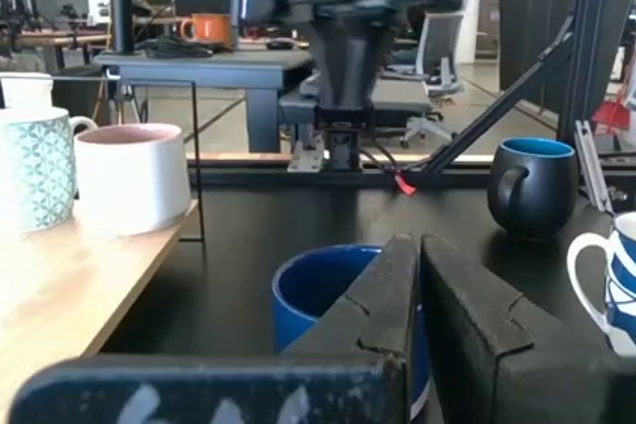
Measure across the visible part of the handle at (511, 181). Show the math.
True size ≈ 4.5 cm
Opposite edges: (502, 204), (518, 168)
Apparent size = √((518 - 502)² + (204 - 168)²) = 39 px
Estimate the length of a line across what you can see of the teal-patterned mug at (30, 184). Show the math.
True size ≈ 11.3 cm
Opposite edges: (27, 109), (32, 230)
Apparent size = √((32 - 27)² + (230 - 109)²) = 121 px
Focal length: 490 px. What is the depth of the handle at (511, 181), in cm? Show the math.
Depth = focal length × true size / apparent size = 490 × 4.5 / 39 = 56.5 cm
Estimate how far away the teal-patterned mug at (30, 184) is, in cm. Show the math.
Depth = focal length × true size / apparent size = 490 × 11.3 / 121 = 45.8 cm
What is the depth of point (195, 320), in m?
0.428
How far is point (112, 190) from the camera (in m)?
0.441
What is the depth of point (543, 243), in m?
0.583
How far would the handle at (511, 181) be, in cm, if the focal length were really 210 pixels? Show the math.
Depth = focal length × true size / apparent size = 210 × 4.5 / 39 = 24.2 cm
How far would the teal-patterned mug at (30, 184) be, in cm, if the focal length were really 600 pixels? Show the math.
Depth = focal length × true size / apparent size = 600 × 11.3 / 121 = 56.0 cm
